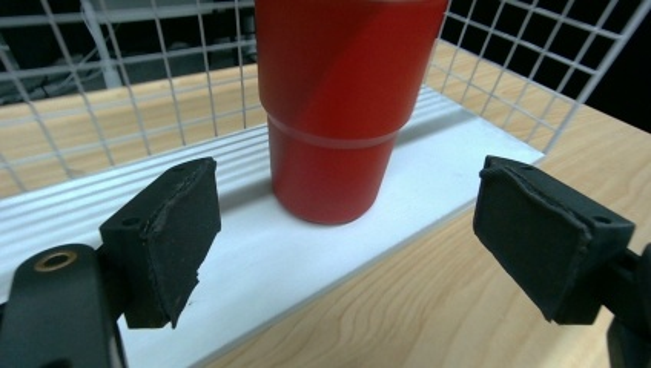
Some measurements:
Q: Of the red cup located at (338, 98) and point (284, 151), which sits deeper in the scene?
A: Point (284, 151).
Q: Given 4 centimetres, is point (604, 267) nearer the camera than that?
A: No.
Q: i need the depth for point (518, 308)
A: 19.5 centimetres.
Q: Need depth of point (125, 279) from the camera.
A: 6.9 centimetres.
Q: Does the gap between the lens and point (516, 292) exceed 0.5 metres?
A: No.
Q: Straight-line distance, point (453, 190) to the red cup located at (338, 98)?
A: 14.5 centimetres.
